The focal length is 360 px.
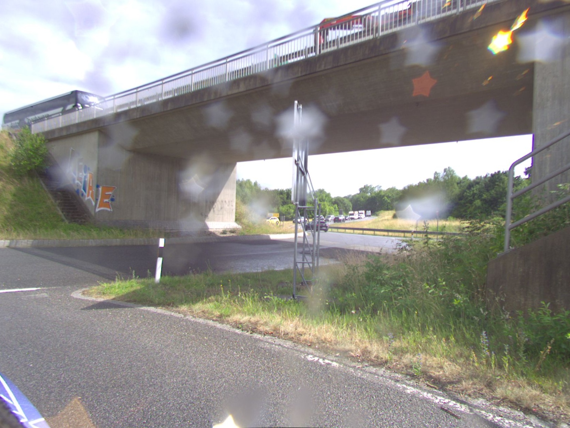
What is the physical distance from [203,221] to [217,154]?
20.8 ft

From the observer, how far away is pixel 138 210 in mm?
22797

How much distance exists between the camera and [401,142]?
60.3 feet

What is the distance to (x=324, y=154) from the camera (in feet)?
73.7

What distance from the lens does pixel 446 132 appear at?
15859mm

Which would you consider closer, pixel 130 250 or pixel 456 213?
pixel 130 250

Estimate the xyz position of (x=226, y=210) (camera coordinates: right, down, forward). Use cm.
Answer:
(-471, -27, 2879)

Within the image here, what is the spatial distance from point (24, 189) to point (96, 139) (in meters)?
4.65

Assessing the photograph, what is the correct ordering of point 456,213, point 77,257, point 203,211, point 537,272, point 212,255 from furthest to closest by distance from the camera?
point 456,213 → point 203,211 → point 212,255 → point 77,257 → point 537,272

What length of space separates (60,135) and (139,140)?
21.8 ft

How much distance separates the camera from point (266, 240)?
21871 millimetres

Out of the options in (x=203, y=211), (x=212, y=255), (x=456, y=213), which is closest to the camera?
(x=212, y=255)

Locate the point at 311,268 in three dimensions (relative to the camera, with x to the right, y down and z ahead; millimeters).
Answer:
(756, 1484, 9925)

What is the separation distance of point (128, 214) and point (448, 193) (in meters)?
66.8

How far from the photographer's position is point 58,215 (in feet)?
63.5

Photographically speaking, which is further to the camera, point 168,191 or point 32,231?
point 168,191

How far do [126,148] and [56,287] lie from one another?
15.7m

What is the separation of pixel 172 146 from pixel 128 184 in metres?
4.34

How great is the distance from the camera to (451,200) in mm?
74353

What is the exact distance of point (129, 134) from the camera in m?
20.0

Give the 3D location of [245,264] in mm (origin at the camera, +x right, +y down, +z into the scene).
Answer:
(-1323, 1648, 12009)

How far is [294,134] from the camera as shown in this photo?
6248mm
